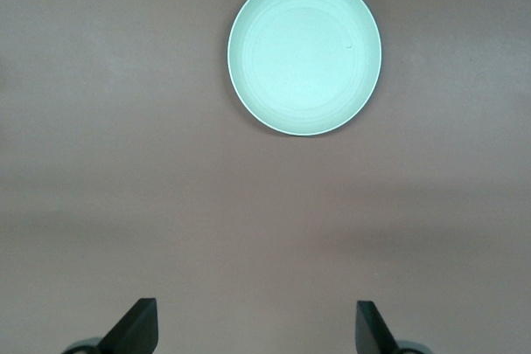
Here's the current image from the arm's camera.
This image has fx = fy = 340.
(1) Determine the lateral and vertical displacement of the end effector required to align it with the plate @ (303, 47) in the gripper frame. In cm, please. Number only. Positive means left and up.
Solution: (-4.7, 22.6)
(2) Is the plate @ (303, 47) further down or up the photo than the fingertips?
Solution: up
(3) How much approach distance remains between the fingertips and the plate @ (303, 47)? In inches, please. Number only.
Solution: 14.7
